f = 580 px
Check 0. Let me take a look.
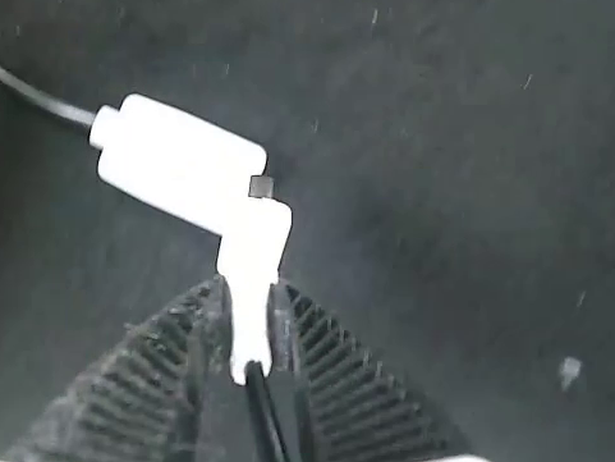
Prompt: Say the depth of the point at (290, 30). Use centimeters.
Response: approximately 19.4 cm

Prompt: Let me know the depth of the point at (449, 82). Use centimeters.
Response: approximately 20.3 cm

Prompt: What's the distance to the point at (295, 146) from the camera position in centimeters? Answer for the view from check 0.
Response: approximately 20.3 cm

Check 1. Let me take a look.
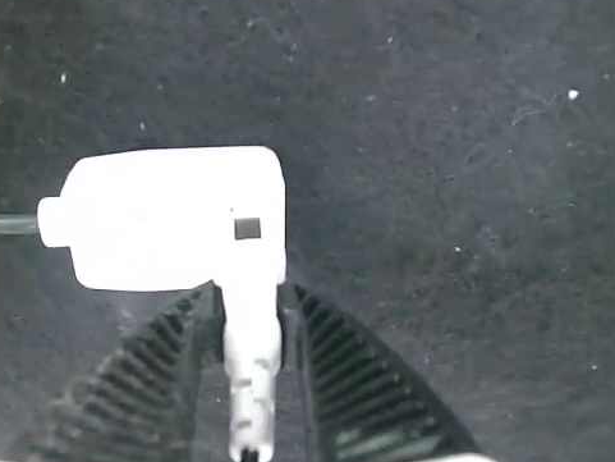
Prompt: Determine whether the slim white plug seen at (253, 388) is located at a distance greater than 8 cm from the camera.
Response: yes

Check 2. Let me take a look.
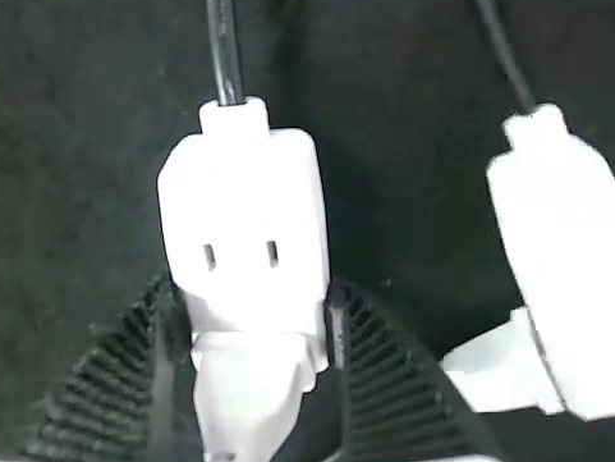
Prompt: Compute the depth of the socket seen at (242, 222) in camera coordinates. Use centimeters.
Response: approximately 10.7 cm

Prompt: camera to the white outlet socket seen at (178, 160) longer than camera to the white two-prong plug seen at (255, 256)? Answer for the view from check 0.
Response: yes

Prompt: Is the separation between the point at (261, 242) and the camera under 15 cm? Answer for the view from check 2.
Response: yes

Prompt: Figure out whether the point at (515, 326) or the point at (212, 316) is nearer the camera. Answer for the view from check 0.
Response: the point at (212, 316)

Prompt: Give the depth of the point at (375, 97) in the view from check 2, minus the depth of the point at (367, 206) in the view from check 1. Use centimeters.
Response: -2.1 cm

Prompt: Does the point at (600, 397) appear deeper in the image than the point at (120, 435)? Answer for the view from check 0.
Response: yes

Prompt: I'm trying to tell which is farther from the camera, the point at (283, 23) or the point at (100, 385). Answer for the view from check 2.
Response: the point at (283, 23)

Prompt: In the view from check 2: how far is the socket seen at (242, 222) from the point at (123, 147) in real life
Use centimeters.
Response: approximately 3.6 cm

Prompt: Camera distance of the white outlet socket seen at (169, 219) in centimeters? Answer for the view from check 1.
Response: approximately 12.5 cm

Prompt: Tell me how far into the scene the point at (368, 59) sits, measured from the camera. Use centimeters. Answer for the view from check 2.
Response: approximately 11.7 cm

